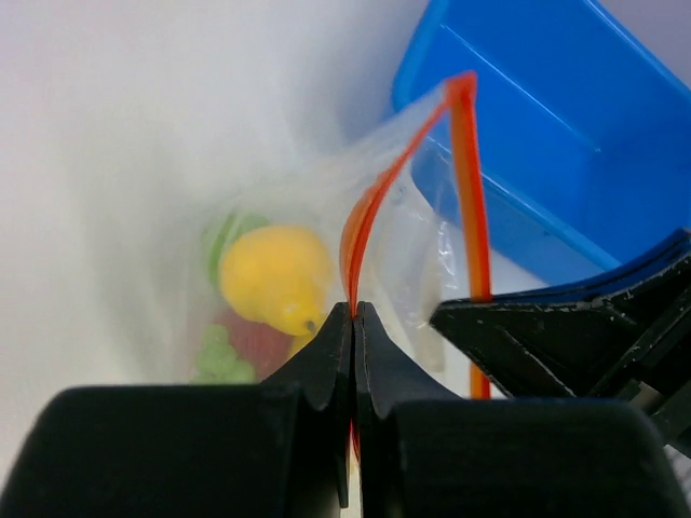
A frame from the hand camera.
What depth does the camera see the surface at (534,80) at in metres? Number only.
0.56
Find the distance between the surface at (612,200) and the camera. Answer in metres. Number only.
0.56
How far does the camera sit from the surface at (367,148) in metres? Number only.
0.45
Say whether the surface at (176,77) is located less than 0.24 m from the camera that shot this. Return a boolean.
false
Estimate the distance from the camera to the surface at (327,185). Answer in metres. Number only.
0.43
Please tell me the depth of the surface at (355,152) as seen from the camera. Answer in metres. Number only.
0.44
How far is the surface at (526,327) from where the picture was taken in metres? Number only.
0.19
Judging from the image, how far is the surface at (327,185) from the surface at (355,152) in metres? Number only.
0.05
